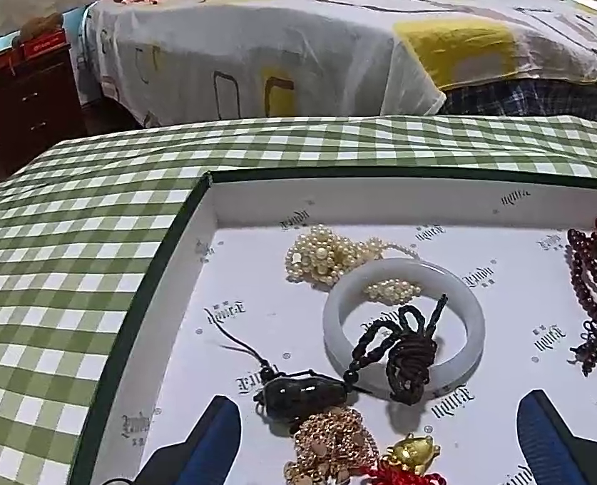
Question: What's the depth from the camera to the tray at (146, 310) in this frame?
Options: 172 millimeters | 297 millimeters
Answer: 172 millimeters

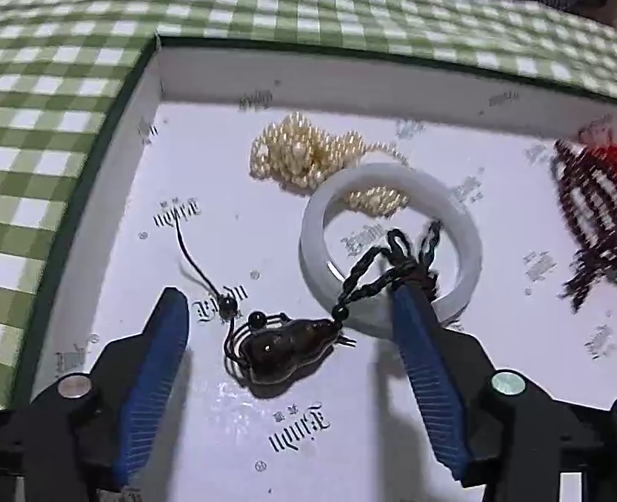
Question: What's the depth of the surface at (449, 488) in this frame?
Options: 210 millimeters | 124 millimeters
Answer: 124 millimeters

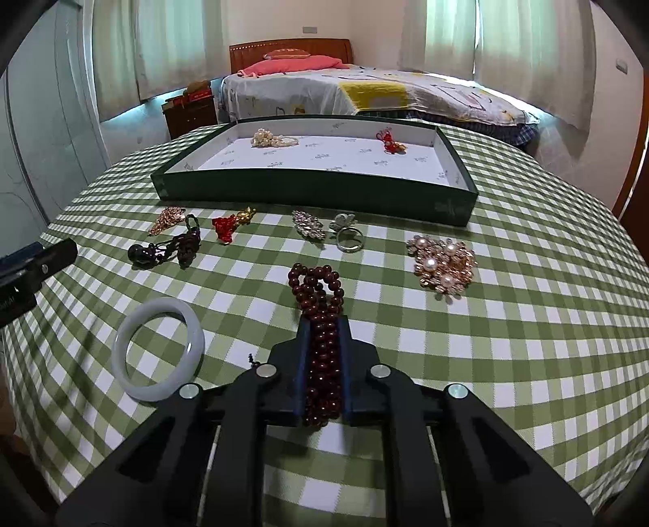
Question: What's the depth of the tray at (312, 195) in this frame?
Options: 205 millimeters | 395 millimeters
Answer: 205 millimeters

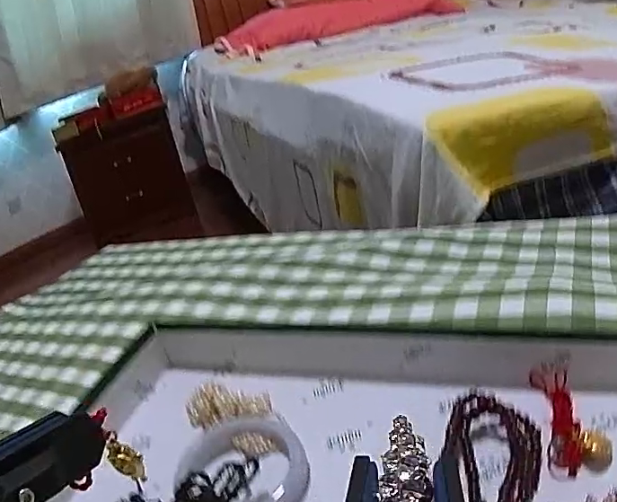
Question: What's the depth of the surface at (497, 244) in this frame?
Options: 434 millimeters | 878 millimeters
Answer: 434 millimeters

